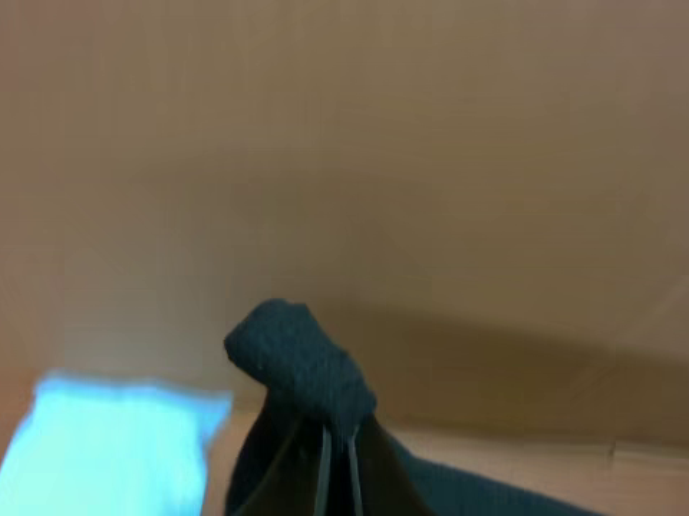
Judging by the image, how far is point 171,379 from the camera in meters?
0.47

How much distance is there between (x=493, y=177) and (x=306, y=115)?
11.1 centimetres

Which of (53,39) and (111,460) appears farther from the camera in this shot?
(111,460)

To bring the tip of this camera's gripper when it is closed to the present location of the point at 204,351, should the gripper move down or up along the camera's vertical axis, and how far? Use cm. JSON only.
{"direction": "down", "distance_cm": 5.2}

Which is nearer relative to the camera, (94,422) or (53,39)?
(53,39)

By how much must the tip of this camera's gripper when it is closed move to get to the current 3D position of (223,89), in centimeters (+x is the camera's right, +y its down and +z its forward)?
(-6.0, -11.9, 13.9)

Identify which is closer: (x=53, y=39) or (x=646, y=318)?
(x=53, y=39)

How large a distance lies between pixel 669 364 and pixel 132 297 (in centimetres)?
46.2

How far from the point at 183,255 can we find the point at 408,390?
257 mm

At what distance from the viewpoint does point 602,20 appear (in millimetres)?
204

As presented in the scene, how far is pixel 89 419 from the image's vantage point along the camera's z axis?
48.8cm

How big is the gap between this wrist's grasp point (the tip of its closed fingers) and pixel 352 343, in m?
0.31

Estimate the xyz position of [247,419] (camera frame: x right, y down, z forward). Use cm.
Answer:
(-11.1, 18.5, 53.4)

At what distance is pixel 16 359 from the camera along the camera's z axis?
456 millimetres

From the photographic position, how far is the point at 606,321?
1.196ft

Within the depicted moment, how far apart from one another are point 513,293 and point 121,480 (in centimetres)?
40.5

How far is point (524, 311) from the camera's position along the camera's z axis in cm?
35.9

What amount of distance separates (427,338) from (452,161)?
179mm

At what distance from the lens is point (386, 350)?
0.41 metres

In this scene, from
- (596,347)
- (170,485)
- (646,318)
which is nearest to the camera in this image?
(646,318)

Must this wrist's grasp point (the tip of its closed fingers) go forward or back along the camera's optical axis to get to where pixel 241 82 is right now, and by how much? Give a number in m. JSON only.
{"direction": "forward", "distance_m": 0.136}

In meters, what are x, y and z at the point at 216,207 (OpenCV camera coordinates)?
(-0.081, -0.032, 0.294)

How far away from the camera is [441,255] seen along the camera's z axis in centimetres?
31.8

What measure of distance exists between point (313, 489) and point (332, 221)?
0.24 m

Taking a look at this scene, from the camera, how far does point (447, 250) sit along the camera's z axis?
1.028ft

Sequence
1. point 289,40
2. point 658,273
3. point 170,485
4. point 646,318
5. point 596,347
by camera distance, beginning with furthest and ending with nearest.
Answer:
point 170,485, point 596,347, point 646,318, point 658,273, point 289,40

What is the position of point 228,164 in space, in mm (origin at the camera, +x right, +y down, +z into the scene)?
(-67, -54, 269)
